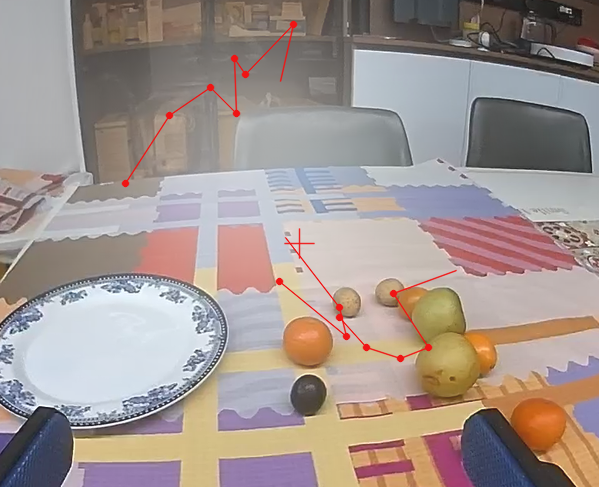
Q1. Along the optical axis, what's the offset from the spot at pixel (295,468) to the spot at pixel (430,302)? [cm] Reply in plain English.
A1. My estimate is 11.0 centimeters.

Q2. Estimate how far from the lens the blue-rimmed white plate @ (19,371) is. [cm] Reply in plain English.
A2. 33.3 centimeters from the camera.

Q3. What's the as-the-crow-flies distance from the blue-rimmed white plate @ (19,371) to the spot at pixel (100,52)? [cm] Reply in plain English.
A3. Straight line: 127.2 centimeters.

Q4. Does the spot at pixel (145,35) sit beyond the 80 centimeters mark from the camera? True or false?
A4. true

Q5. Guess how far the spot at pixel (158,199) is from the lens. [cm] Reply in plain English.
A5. It's roughly 73.3 centimeters from the lens.

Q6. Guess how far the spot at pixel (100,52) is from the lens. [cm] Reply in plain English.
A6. About 131.2 centimeters.

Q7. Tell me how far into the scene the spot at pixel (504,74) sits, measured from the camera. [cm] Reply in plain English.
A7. I'd say 139.1 centimeters.

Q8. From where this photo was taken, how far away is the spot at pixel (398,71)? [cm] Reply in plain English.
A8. I'd estimate 134.3 centimeters.

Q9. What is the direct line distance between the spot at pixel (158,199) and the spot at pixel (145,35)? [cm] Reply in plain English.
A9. Roughly 88.5 centimeters in a straight line.

